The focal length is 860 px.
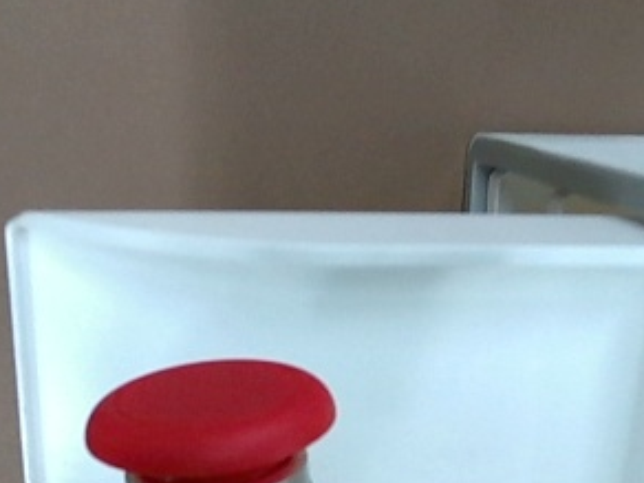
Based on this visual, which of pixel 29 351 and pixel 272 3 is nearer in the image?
pixel 29 351

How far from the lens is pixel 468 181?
41.2cm

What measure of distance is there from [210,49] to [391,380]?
0.194m

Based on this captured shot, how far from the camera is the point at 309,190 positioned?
405 millimetres

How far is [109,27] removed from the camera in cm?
37.4

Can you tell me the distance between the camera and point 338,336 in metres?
0.245

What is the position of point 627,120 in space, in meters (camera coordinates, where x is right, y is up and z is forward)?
(0.146, 0.057, 0.420)

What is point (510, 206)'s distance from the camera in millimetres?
367

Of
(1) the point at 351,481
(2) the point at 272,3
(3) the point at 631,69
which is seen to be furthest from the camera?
(3) the point at 631,69

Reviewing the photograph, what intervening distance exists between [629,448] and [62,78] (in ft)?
0.896

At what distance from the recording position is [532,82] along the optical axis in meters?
0.409

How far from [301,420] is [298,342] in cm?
11.4

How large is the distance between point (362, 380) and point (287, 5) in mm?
197

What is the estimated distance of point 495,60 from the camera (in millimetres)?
403

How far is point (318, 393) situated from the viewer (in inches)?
5.41

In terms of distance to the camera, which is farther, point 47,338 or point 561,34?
point 561,34

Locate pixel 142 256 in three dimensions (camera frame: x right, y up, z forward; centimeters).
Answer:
(-4.9, -0.4, 23.0)

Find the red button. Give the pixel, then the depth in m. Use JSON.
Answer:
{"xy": [210, 457], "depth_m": 0.122}
